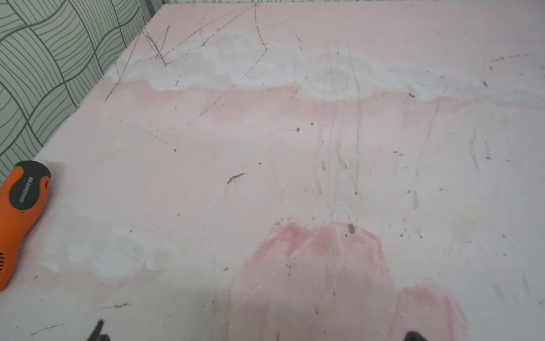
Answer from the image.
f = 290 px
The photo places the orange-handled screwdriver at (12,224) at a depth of 0.177 m.
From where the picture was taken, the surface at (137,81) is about 0.291 m away.
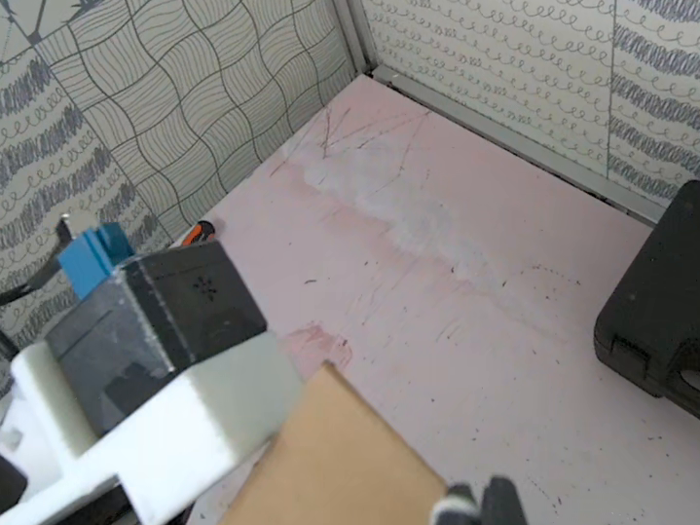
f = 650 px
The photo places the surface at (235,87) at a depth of 0.818 m.
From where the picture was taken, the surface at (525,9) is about 0.616 m away.
